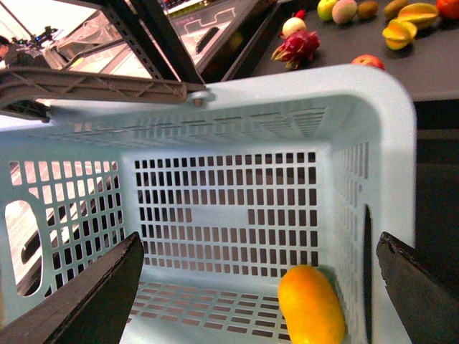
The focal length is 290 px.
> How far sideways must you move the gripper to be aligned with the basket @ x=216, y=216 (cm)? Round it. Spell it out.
Left three centimetres
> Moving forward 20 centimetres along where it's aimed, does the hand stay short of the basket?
Yes
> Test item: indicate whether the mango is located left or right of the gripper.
Right
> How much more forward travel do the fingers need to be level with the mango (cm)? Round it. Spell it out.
Eleven centimetres
